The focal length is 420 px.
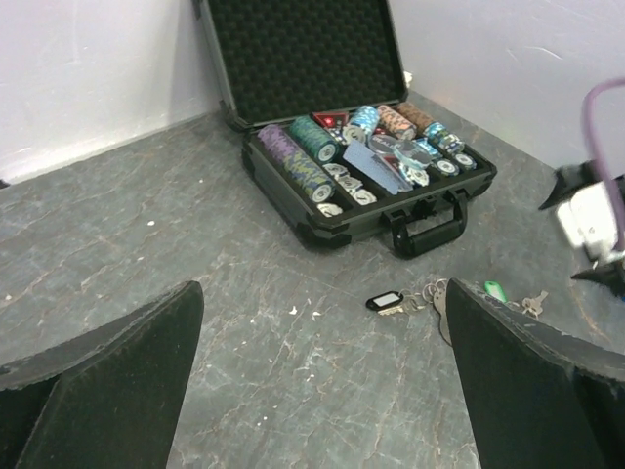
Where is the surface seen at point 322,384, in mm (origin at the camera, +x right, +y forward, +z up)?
(10, 407, -145)

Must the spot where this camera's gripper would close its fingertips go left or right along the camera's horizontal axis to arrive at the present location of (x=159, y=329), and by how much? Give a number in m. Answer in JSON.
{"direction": "left", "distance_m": 0.044}

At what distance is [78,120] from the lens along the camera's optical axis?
567mm

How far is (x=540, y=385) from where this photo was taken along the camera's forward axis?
0.082 metres

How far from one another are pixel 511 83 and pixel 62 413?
90.5 cm

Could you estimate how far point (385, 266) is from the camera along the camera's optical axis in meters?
0.529

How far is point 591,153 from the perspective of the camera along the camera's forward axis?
0.763m

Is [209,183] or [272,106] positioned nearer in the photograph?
[209,183]

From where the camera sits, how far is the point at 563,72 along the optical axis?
735mm

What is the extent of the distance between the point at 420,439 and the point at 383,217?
247 millimetres

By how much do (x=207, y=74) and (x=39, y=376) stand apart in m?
0.680

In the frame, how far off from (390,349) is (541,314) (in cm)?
21.9

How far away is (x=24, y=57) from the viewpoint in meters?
0.477

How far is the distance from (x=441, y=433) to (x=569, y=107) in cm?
65.5

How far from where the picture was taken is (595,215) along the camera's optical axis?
0.342 meters

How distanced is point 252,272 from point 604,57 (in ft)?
2.245

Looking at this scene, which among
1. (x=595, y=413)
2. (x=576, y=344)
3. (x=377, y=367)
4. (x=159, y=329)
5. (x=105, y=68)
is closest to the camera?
(x=595, y=413)

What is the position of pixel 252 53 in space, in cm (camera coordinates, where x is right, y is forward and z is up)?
(-8.5, 60.4, 25.8)

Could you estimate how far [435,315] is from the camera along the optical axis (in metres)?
0.488

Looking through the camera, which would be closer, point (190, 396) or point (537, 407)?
point (537, 407)

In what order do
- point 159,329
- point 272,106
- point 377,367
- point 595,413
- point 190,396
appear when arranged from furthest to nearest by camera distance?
point 272,106 > point 377,367 > point 190,396 > point 159,329 > point 595,413

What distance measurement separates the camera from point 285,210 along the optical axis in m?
0.533

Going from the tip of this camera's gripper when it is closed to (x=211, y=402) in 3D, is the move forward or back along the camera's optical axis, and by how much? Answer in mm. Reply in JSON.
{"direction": "forward", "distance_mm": 229}

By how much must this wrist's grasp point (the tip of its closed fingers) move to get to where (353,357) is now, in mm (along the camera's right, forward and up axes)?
(38, 284, -107)

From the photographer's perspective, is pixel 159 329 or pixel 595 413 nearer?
pixel 595 413

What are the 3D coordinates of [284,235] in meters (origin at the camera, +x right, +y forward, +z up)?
(-0.035, 0.533, -0.002)

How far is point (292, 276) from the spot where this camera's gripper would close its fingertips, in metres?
0.345
